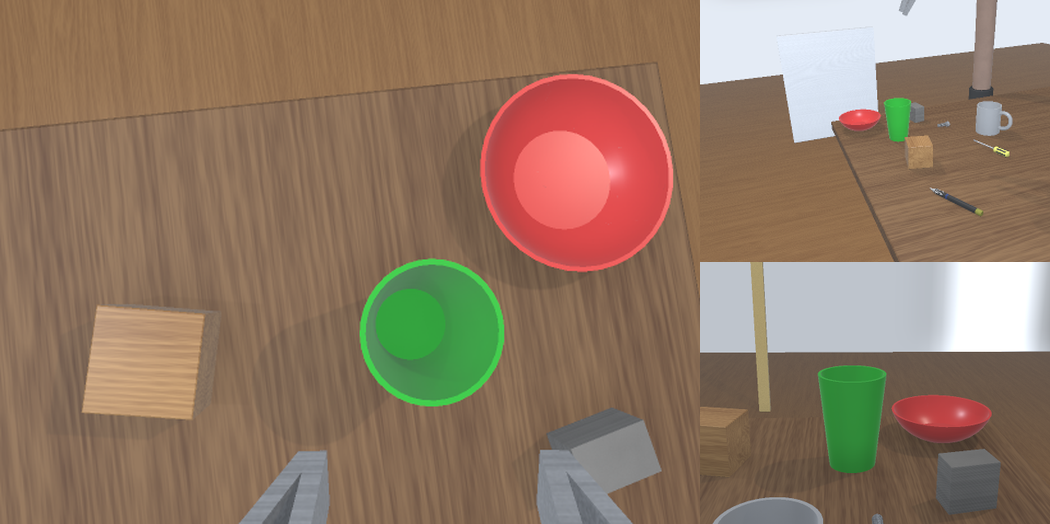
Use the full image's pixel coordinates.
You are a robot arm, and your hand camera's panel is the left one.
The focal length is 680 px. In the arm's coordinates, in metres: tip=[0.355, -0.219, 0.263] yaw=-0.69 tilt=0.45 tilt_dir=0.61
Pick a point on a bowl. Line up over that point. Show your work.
Bowl: pixel (576, 173)
Where the gripper would land: (367, 356)
Error right in the picture ≈ 0.152 m
Error up in the picture ≈ 0.116 m
Picture right, in the arm's axes = (cos(yaw), sin(yaw)) = (cos(-0.69), sin(-0.69)) = (0.771, -0.637)
Picture up, in the arm's axes = (-sin(yaw), cos(yaw)) = (0.637, 0.771)
Move = error right × picture right + error up × picture up = 0.152 × (0.771, -0.637) + 0.116 × (0.637, 0.771) = (0.191, -0.007) m
Goal = tip + move = (0.355, -0.219) + (0.191, -0.007) = (0.546, -0.226) m
Distance to move = √(0.191² + (-0.007)²) = 0.191 m
Lined up before moving (within 0.02 m)? 0.191 ≥ 0.02, so no
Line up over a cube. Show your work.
Cube: pixel (151, 360)
Where the gripper would land: (367, 356)
Error right in the picture ≈ -0.117 m
Error up in the picture ≈ -0.006 m
Picture right, in the arm's axes = (cos(yaw), sin(yaw)) = (cos(-0.69), sin(-0.69)) = (0.771, -0.637)
Picture up, in the arm's axes = (-sin(yaw), cos(yaw)) = (0.637, 0.771)
Move = error right × picture right + error up × picture up = -0.117 × (0.771, -0.637) + (-0.006) × (0.637, 0.771) = (-0.094, 0.070) m
Goal = tip + move = (0.355, -0.219) + (-0.094, 0.070) = (0.261, -0.149) m
Distance to move = √((-0.094)² + 0.070²) = 0.117 m
Lined up before moving (within 0.02 m)? 0.117 ≥ 0.02, so no
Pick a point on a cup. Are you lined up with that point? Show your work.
Cup: pixel (431, 332)
Where the gripper would land: (367, 356)
Error right in the picture ≈ 0.048 m
Error up in the picture ≈ 0.006 m
Picture right, in the arm's axes = (cos(yaw), sin(yaw)) = (cos(-0.69), sin(-0.69)) = (0.771, -0.637)
Picture up, in the arm's axes = (-sin(yaw), cos(yaw)) = (0.637, 0.771)
Move = error right × picture right + error up × picture up = 0.048 × (0.771, -0.637) + 0.006 × (0.637, 0.771) = (0.041, -0.026) m
Goal = tip + move = (0.355, -0.219) + (0.041, -0.026) = (0.396, -0.245) m
Distance to move = √(0.041² + (-0.026)²) = 0.049 m
Lined up (within 0.02 m)? 0.049 ≥ 0.02, so no
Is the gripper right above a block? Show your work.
Block: pixel (609, 448)
Where the gripper would land: (367, 356)
Error right in the picture ≈ 0.152 m
Error up in the picture ≈ -0.063 m
Picture right, in the arm's axes = (cos(yaw), sin(yaw)) = (cos(-0.69), sin(-0.69)) = (0.771, -0.637)
Picture up, in the arm's axes = (-sin(yaw), cos(yaw)) = (0.637, 0.771)
Move = error right × picture right + error up × picture up = 0.152 × (0.771, -0.637) + (-0.063) × (0.637, 0.771) = (0.077, -0.145) m
Goal = tip + move = (0.355, -0.219) + (0.077, -0.145) = (0.432, -0.364) m
Distance to move = √(0.077² + (-0.145)²) = 0.164 m
Lined up (within 0.02 m)? 0.164 ≥ 0.02, so no
